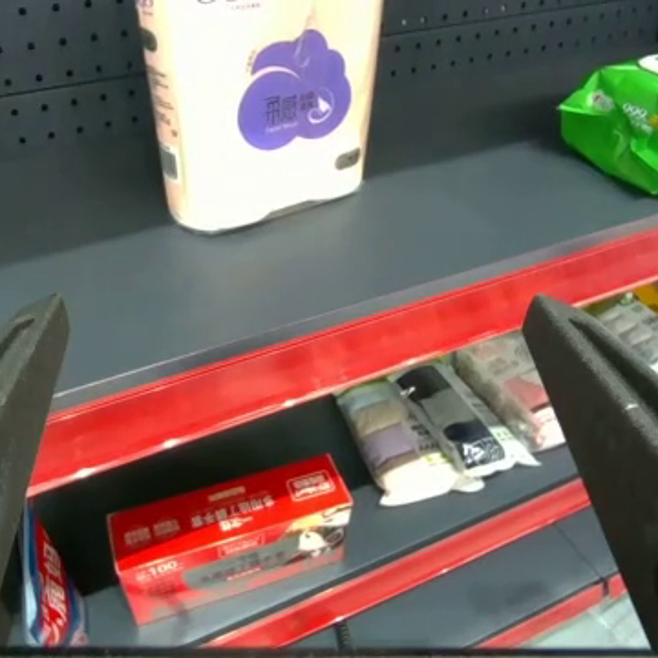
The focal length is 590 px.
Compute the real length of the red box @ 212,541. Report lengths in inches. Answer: 9.5 in end to end.
